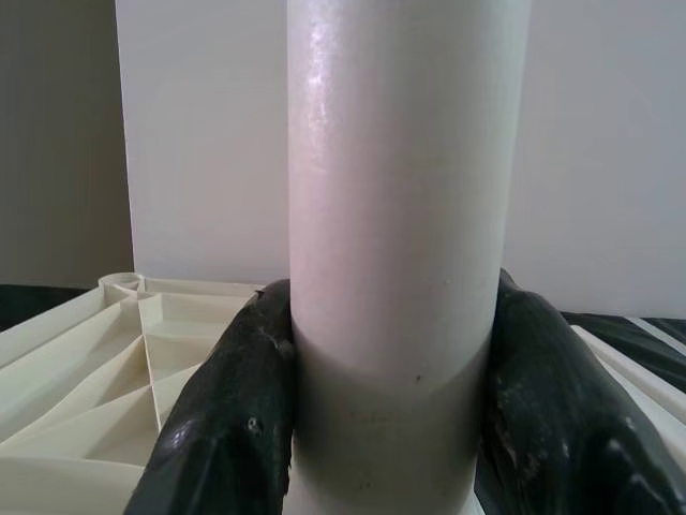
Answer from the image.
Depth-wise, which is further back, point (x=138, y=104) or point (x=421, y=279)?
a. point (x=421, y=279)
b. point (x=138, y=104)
b.
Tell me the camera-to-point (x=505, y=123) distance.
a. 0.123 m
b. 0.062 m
b.
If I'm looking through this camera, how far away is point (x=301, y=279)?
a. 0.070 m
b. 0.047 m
a.
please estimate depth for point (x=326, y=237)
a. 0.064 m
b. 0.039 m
a.
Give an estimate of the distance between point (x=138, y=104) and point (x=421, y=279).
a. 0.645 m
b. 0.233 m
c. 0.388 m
a.
